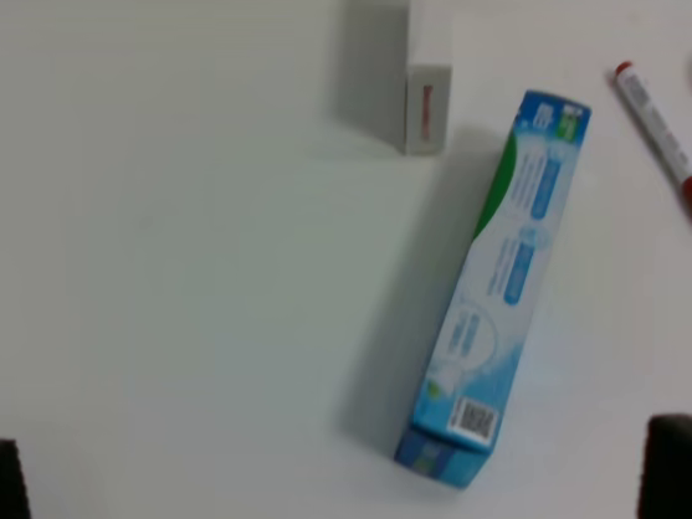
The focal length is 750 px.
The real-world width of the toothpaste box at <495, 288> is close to 4.0 cm.
